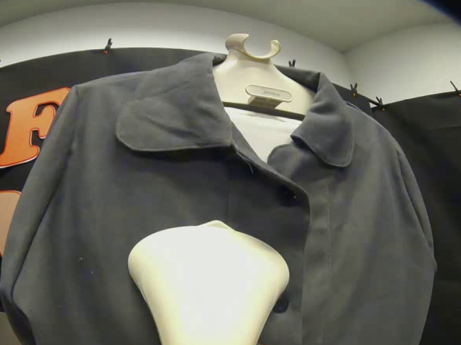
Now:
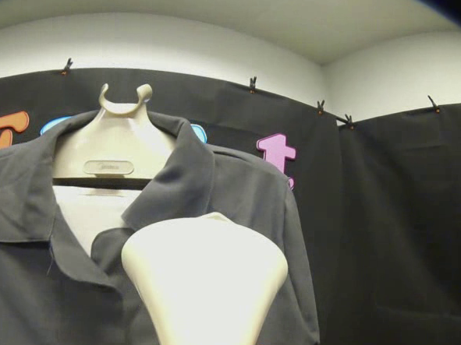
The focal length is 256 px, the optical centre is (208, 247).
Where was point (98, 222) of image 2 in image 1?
[268, 139]
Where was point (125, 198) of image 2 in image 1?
[286, 122]
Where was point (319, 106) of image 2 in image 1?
[352, 88]
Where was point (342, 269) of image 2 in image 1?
hidden
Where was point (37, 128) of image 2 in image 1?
hidden
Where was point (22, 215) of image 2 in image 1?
[186, 121]
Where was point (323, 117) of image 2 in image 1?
[357, 99]
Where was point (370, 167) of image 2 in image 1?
[404, 146]
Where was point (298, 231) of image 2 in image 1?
[409, 171]
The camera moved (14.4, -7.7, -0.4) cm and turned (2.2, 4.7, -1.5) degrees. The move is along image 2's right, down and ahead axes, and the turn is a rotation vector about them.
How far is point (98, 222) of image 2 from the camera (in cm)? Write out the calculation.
Match in image 1: (268, 139)
Lens distortion: too large to triangulate
Depth ≈ 22.3 cm
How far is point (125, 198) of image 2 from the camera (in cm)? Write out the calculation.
Match in image 1: (286, 122)
Lens distortion: too large to triangulate
Depth ≈ 23.6 cm
